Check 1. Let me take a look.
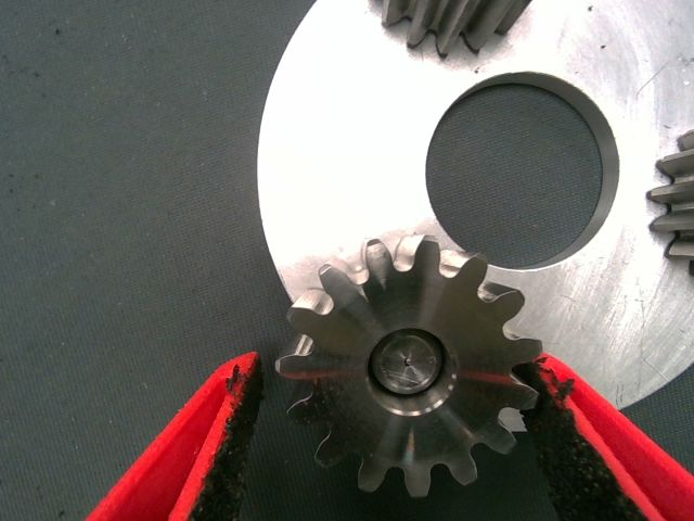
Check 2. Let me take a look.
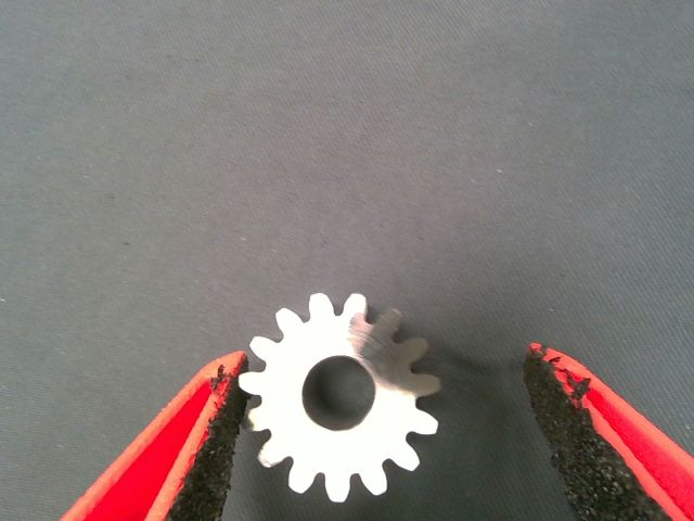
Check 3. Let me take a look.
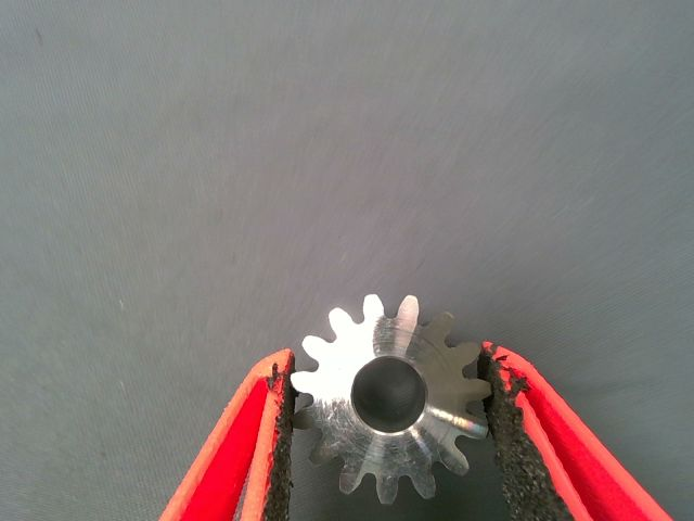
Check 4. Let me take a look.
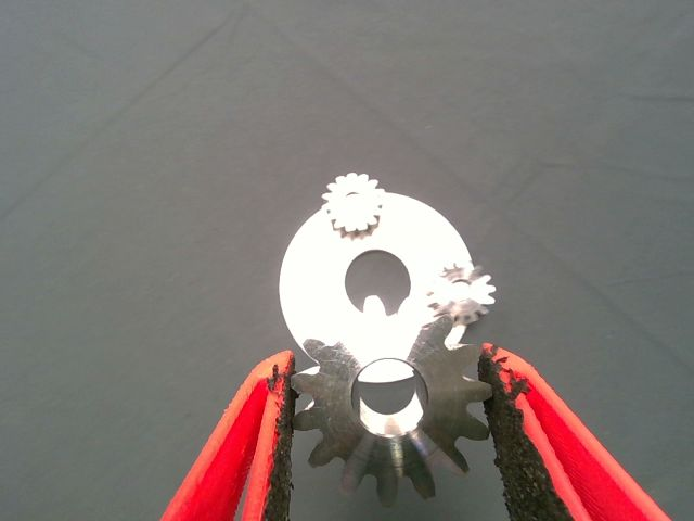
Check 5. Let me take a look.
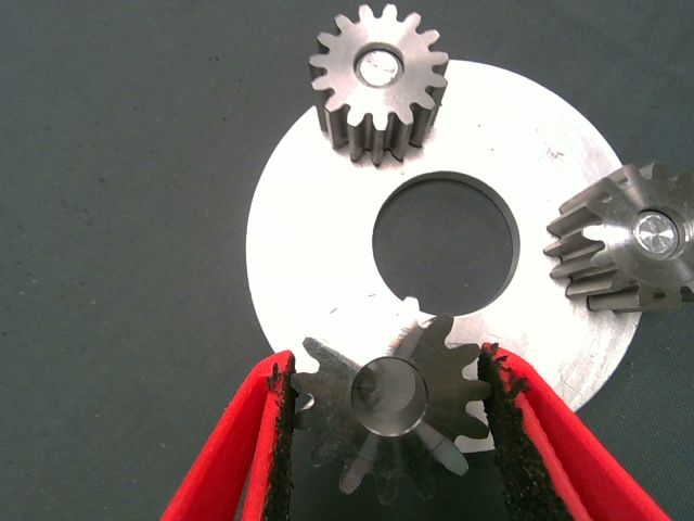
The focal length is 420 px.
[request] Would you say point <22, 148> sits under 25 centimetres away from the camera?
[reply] Yes.
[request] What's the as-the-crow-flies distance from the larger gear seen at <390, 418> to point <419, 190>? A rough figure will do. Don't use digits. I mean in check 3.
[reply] Seven centimetres.
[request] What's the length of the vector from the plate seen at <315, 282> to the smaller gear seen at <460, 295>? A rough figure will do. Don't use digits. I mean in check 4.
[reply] Ten centimetres.
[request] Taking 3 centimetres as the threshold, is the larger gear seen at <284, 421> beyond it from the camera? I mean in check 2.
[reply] Yes.
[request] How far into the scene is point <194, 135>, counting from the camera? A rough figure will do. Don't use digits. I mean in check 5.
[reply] Sixteen centimetres.
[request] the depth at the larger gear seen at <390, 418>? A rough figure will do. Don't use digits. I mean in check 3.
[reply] Nine centimetres.
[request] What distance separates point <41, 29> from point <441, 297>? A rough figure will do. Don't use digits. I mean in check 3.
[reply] Eighteen centimetres.
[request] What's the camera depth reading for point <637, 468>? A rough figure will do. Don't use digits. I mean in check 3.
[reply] Eleven centimetres.
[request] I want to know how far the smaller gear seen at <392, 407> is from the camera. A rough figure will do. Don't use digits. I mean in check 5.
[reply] Nine centimetres.
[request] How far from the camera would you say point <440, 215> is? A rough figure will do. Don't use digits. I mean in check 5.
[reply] Fifteen centimetres.
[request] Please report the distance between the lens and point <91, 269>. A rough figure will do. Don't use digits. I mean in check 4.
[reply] Thirty-one centimetres.
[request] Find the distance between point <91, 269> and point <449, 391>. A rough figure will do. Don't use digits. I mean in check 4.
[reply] Thirty-one centimetres.
